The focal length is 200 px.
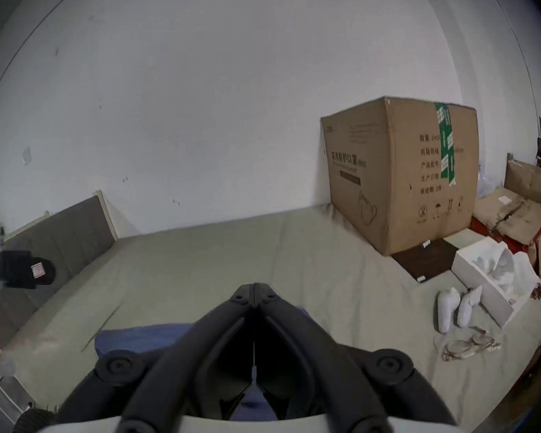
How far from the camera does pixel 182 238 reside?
0.989 meters

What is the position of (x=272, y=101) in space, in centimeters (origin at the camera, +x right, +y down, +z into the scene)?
(1.9, -61.4, 93.2)

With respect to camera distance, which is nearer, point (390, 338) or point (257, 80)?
point (390, 338)

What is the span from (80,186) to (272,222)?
1.434 metres

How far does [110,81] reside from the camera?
74.8 cm

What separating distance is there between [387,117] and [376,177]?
0.670ft

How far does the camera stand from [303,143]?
1029 mm

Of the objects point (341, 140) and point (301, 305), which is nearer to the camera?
point (301, 305)

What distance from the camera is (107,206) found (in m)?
1.052

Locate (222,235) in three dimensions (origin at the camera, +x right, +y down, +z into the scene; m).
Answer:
(-0.238, 0.097, 0.946)

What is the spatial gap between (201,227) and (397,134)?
1.046m

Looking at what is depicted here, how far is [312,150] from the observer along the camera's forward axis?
41.14 inches

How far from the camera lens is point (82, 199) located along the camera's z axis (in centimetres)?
99.8

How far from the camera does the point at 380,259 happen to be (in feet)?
1.893

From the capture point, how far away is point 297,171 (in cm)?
108.2

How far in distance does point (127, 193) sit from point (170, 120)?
0.561 meters

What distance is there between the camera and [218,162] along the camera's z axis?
3.378 ft

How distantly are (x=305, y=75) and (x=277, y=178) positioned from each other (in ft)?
2.014

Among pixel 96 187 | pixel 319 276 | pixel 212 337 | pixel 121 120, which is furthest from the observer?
pixel 96 187

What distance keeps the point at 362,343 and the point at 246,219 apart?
2.891 feet

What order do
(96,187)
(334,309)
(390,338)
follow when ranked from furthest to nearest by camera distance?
(96,187) → (334,309) → (390,338)

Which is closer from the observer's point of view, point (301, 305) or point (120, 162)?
point (301, 305)

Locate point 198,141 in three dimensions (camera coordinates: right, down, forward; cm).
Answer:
(-39.6, -41.3, 97.8)
